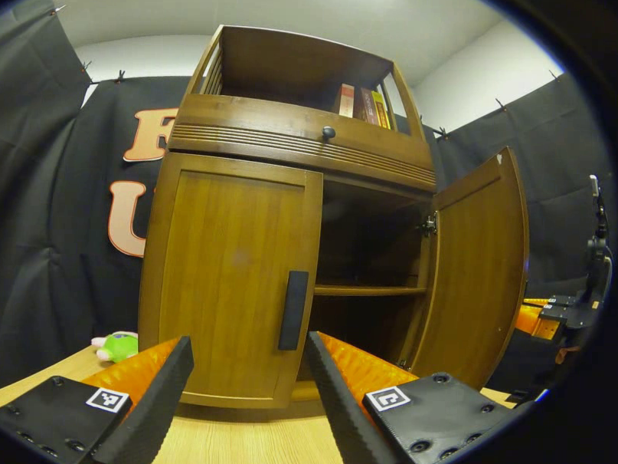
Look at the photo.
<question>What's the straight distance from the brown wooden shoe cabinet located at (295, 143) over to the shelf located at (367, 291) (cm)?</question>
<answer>30.1</answer>
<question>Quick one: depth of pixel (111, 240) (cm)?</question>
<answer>68.8</answer>
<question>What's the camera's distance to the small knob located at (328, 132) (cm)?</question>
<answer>39.7</answer>
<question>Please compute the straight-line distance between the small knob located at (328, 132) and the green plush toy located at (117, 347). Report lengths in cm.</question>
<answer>70.4</answer>
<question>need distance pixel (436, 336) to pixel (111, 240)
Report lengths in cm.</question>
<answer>103.8</answer>
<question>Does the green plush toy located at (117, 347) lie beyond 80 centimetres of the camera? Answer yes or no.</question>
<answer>No</answer>
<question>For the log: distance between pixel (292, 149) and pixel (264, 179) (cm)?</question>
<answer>8.0</answer>
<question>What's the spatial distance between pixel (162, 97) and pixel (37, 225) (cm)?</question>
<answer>79.1</answer>
